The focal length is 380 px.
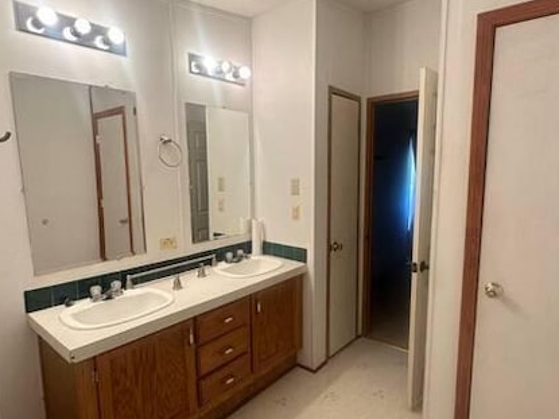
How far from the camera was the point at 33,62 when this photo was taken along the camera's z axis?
1.86m

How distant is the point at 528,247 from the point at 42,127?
2.32m

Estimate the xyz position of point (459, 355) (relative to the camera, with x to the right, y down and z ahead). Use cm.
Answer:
(87, 70, 181)

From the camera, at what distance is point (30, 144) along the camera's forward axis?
189 centimetres

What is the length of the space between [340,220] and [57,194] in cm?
184

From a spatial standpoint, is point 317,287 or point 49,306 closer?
point 49,306

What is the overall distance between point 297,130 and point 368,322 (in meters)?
1.80

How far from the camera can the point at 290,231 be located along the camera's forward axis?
109 inches

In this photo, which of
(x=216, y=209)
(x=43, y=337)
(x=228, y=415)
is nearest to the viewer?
(x=43, y=337)

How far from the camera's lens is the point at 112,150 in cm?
218

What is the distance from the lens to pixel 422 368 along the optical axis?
2.29m

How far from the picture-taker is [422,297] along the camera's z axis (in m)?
2.18

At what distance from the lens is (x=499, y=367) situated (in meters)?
1.71

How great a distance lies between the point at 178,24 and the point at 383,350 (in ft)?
9.13

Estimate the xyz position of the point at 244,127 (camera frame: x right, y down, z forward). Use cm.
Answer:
(-26, -61, 288)

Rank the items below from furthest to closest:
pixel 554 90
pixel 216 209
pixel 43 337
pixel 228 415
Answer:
1. pixel 216 209
2. pixel 228 415
3. pixel 43 337
4. pixel 554 90

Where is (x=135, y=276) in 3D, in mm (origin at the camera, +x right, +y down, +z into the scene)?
(-843, 397, 2258)

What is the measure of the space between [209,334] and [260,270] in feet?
2.38

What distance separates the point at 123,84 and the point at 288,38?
1.14 metres

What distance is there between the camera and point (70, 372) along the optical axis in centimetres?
160

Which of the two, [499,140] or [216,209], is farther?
[216,209]

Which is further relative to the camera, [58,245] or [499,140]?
[58,245]

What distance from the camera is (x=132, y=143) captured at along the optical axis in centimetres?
225
